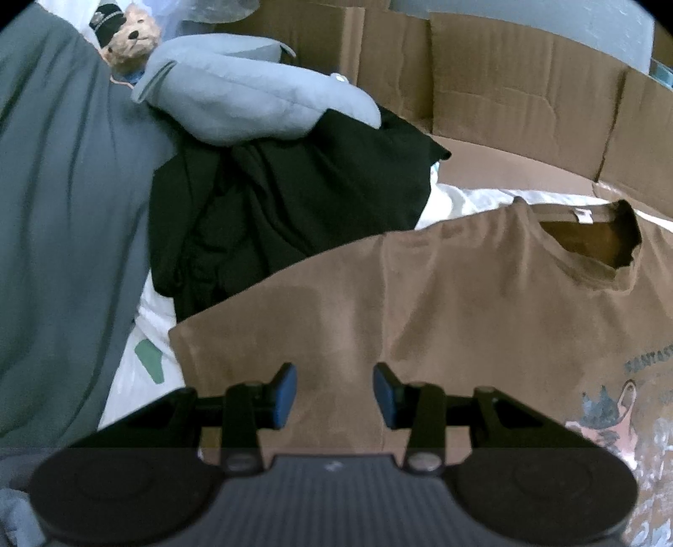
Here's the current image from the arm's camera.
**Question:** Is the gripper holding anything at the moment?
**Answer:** No, its two fingers are open and nothing is held between them.

**Question:** how far is it the brown T-shirt seen at (x=483, y=319) to the white sheet seen at (x=138, y=349)
**Answer:** Roughly 34.9 centimeters.

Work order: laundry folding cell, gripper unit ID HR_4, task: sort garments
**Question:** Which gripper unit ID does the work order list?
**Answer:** The work order lists gripper unit ID HR_4.

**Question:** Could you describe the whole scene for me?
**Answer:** A gripper with two blue-tipped fingers is poised over a brown T-shirt with a printed design, spread out on a white sheet. A crumpled black cloth and a padded grey-blue item lie beyond it, with grey-blue fabric on the left and a small teddy bear in a dark hat near the top left corner. Brown cardboard runs along the back.

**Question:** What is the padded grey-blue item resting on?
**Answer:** On the crumpled black cloth

